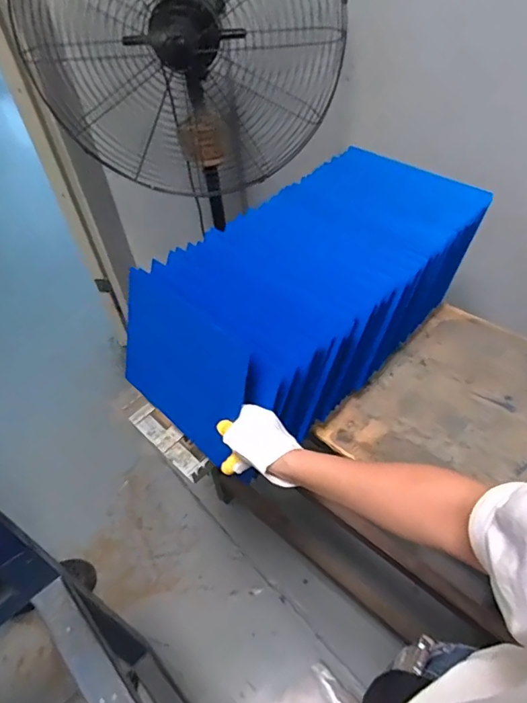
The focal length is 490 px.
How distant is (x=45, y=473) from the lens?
1.927 metres

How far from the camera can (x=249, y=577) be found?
4.454 ft

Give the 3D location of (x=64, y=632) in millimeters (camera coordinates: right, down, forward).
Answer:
(-282, 398, 689)

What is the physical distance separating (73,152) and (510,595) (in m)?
1.376

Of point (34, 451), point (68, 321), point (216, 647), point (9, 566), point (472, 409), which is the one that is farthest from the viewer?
point (68, 321)

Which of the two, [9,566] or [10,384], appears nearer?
[9,566]

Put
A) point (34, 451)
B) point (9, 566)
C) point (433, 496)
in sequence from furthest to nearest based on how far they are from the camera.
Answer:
point (34, 451)
point (9, 566)
point (433, 496)

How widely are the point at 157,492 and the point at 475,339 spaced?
3.809 ft

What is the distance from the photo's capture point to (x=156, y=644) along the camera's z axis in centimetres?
124.5

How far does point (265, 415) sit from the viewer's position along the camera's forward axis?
0.591m

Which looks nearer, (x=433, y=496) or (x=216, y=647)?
(x=433, y=496)

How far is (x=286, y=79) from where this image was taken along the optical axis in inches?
39.97

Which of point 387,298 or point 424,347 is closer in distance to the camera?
point 387,298

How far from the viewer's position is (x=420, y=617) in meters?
1.123

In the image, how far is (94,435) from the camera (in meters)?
2.072

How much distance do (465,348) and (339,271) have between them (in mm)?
304

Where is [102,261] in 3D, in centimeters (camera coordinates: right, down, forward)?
(-53.2, -29.9, 160.5)

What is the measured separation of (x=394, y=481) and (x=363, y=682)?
3.258 ft

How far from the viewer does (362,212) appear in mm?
787

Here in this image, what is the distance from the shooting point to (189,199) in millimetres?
1342

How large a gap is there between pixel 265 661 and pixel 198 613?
209 millimetres

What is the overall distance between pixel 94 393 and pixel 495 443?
178.3cm

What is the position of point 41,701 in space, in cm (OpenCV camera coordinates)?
(-56.7, 89.2, 123.8)
